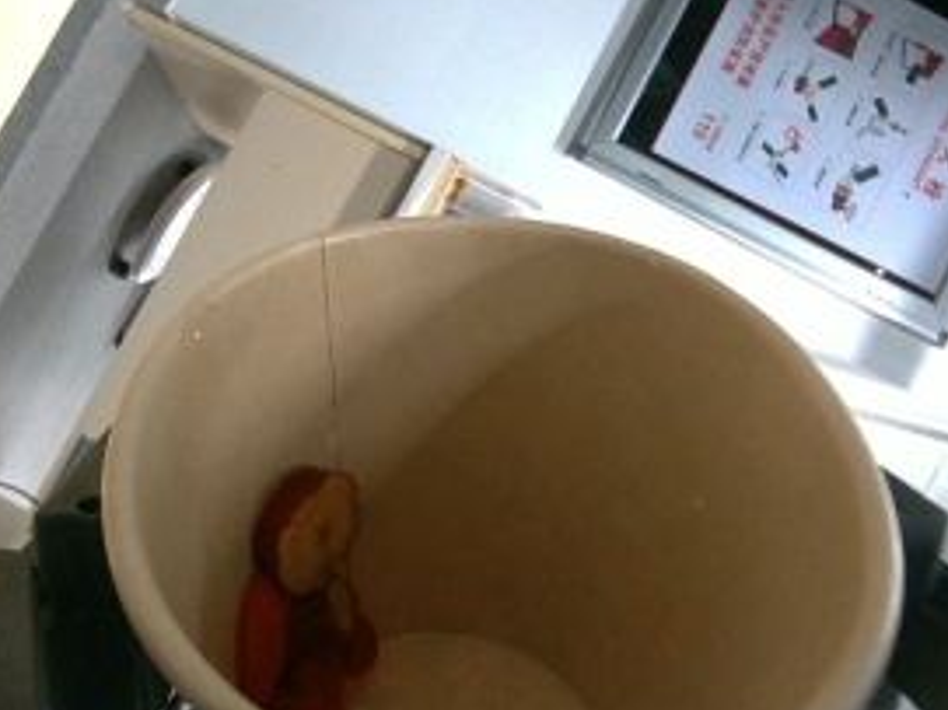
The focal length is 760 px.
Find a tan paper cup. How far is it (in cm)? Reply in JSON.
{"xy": [627, 547], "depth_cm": 11.4}
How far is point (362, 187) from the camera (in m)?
1.466
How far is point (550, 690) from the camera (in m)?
0.142
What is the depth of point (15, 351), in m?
1.730
